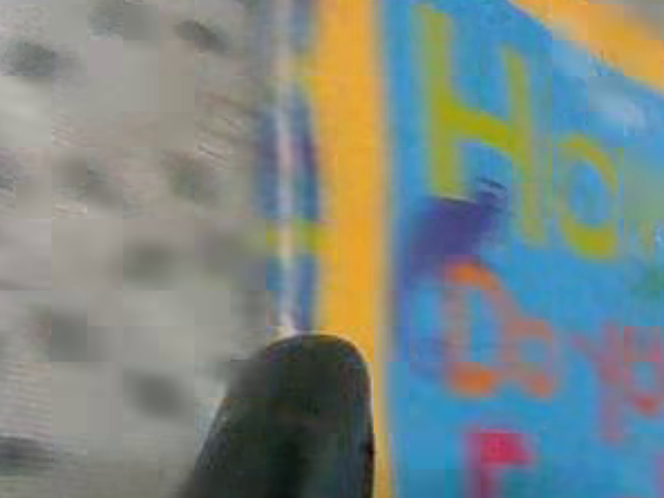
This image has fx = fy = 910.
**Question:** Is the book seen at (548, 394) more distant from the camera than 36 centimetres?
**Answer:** no

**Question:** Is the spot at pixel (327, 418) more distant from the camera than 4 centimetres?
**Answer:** yes

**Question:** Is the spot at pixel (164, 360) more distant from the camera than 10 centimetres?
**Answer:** yes

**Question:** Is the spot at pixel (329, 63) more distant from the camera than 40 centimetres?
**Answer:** no

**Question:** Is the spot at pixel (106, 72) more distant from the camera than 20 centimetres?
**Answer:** no

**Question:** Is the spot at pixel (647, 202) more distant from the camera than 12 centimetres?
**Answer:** yes

